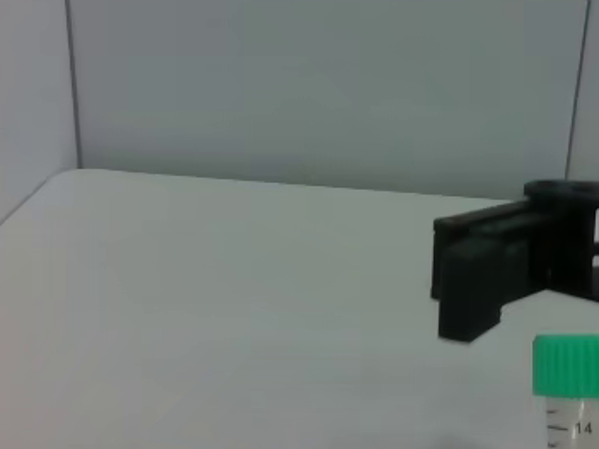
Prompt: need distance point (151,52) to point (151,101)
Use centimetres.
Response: 4.0 centimeters

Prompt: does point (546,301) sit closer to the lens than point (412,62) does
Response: yes

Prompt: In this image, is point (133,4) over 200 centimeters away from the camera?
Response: no

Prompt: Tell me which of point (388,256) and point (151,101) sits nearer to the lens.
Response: point (388,256)

